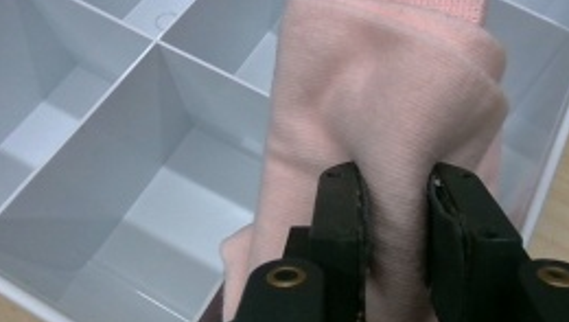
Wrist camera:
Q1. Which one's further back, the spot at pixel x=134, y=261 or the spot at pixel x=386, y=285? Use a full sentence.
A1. From the camera's viewpoint, the farther of the spot at pixel x=134, y=261 and the spot at pixel x=386, y=285 is the spot at pixel x=134, y=261.

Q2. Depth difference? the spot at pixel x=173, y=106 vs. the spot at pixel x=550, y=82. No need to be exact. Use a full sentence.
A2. Compared with the spot at pixel x=550, y=82, the spot at pixel x=173, y=106 is farther from the lens by 29 mm.

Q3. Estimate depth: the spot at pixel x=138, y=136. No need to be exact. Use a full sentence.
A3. The spot at pixel x=138, y=136 lies at roughly 179 mm from the camera.

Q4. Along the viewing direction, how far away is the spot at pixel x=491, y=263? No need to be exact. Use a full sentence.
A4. The distance from the camera to the spot at pixel x=491, y=263 is 65 mm.

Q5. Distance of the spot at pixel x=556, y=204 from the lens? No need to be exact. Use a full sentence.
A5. From the lens, the spot at pixel x=556, y=204 is about 190 mm away.

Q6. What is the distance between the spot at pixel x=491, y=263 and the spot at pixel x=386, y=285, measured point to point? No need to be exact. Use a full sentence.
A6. The distance of the spot at pixel x=491, y=263 from the spot at pixel x=386, y=285 is about 26 mm.

